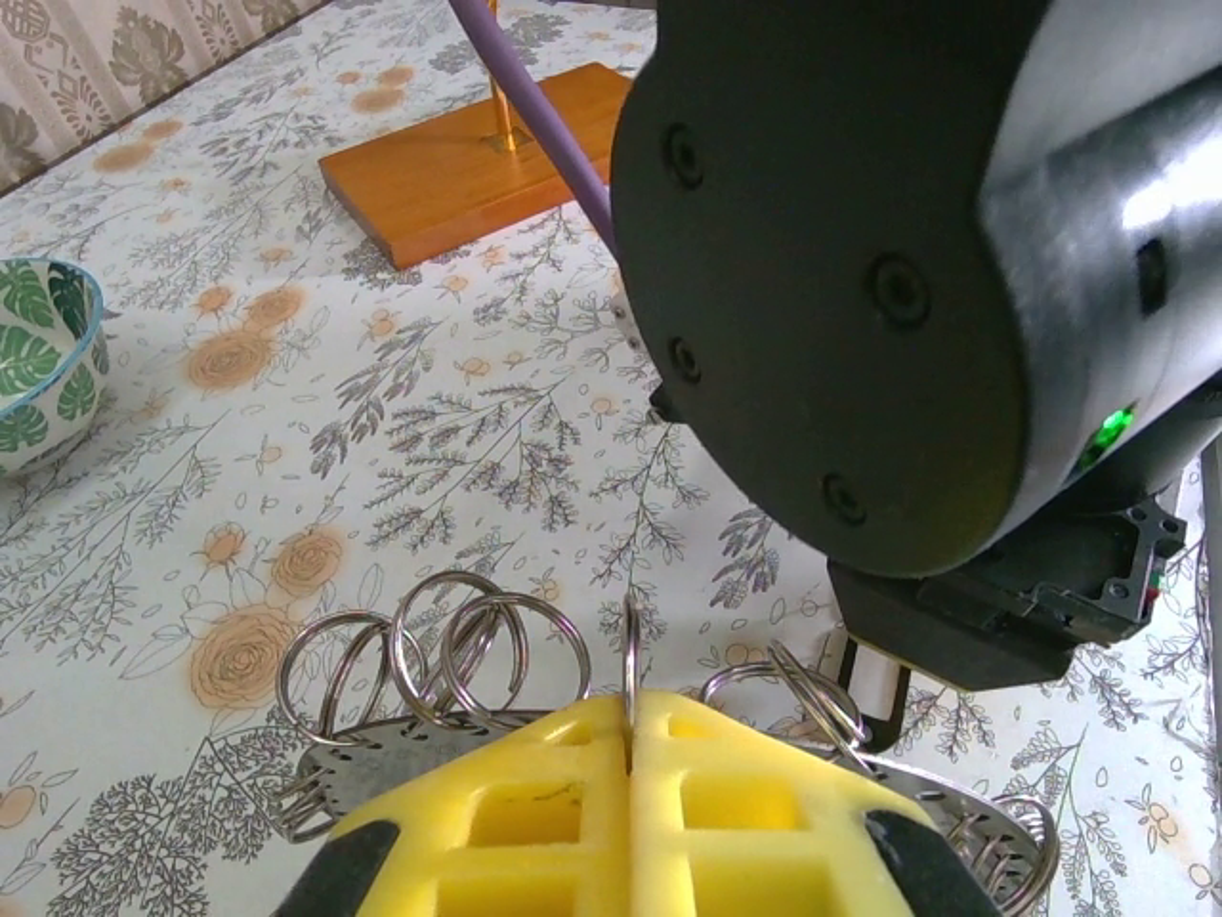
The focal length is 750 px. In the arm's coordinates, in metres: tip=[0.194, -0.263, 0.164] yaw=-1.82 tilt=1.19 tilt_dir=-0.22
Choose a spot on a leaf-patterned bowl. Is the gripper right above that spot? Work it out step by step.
Leaf-patterned bowl: pixel (31, 329)
Where the gripper would land: below the image
Offset right in the image ≈ -0.294 m
Offset up in the image ≈ 0.249 m
Image right, in the arm's axes = (cos(yaw), sin(yaw)) = (cos(-1.82), sin(-1.82)) = (-0.247, -0.969)
Image up, in the arm's axes = (-sin(yaw), cos(yaw)) = (0.969, -0.247)
Move = offset right × image right + offset up × image up = -0.294 × (-0.247, -0.969) + 0.249 × (0.969, -0.247) = (0.314, 0.223) m
Goal = tip + move = (0.194, -0.263) + (0.314, 0.223) = (0.508, -0.040) m
Length of the move = √(0.314² + 0.223²) = 0.385 m
Lined up (within 0.02 m)? 0.385 ≥ 0.02, so no
